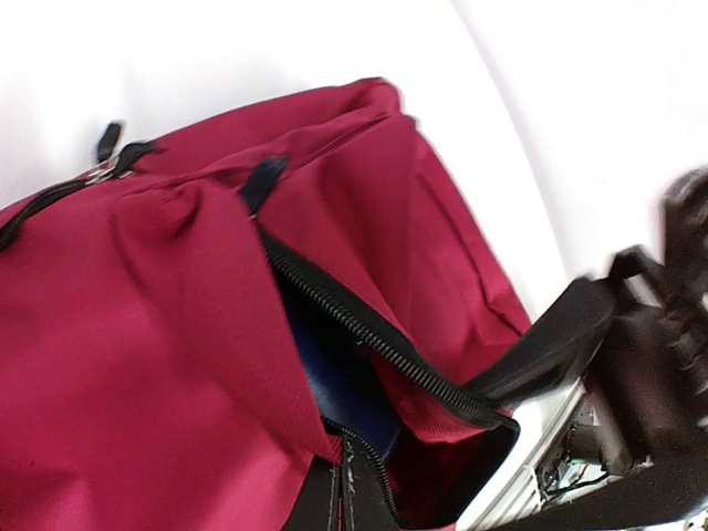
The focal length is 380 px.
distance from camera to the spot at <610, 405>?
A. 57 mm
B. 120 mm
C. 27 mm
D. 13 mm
B

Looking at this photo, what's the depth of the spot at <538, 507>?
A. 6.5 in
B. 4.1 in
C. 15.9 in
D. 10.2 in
C

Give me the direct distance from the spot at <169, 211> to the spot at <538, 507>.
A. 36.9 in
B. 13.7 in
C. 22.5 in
C

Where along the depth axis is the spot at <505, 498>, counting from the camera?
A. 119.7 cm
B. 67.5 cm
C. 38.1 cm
C

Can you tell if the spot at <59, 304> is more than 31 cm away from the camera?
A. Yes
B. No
B

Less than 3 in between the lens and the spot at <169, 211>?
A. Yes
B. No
B

